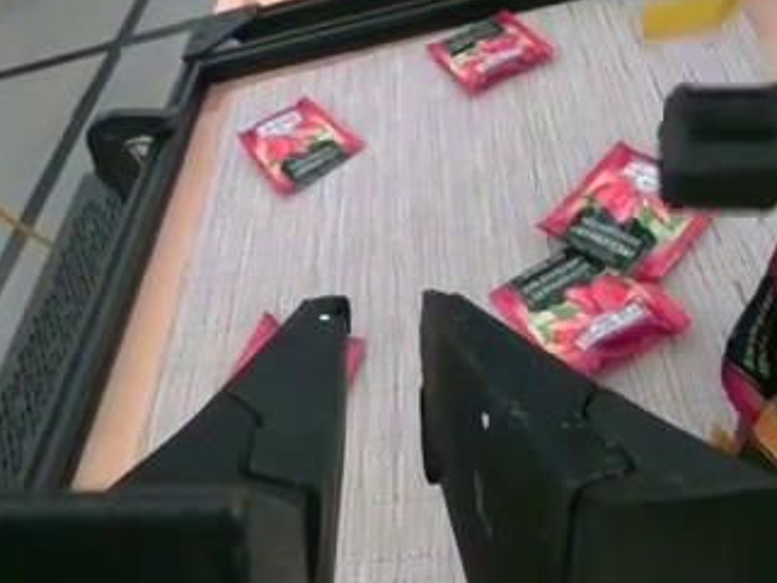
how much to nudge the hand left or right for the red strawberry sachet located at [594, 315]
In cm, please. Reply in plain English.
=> To be in line with the red strawberry sachet located at [594, 315], the fingertips should slide 12.3 centimeters right.
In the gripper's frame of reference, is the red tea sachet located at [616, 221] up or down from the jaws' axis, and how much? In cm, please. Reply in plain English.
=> The TCP, moving up or down in the end effector's frame to center on the red tea sachet located at [616, 221], needs to go 9.9 centimeters down.
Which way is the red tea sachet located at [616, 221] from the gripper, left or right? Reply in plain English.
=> For alignment with the red tea sachet located at [616, 221], the direction of travel is right.
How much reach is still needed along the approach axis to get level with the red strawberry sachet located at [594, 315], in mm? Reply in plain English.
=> In the gripper's forward direction, the gap from the tips to the red strawberry sachet located at [594, 315] measures 218 millimeters.
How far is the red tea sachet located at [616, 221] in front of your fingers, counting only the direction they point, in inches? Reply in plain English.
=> In the gripper's forward direction, the gap from the tips to the red tea sachet located at [616, 221] measures 10.4 inches.
